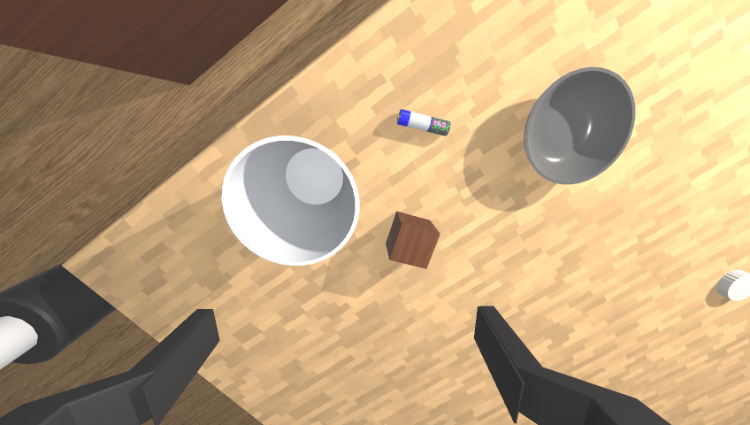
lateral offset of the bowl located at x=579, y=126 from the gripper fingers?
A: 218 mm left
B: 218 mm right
B
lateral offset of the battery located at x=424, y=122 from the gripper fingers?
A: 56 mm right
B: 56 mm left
A
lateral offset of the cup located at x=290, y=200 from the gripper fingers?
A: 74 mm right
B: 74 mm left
B
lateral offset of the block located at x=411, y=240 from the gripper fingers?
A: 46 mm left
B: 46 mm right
B
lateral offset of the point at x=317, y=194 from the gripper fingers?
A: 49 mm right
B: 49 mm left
B
